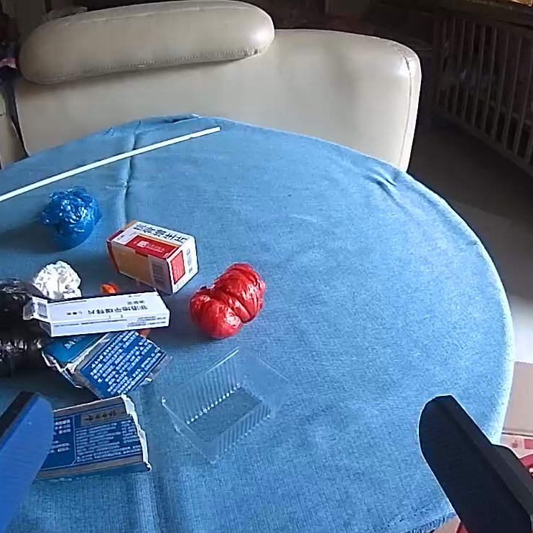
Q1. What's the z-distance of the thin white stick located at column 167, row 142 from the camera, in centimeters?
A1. 78.7

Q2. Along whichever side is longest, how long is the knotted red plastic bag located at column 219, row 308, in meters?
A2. 0.072

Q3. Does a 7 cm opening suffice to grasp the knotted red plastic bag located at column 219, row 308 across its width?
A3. Yes.

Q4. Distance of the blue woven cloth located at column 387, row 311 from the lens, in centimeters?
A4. 41.4

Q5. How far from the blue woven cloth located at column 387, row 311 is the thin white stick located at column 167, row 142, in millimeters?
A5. 535

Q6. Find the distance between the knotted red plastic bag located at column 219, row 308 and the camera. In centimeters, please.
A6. 37.5

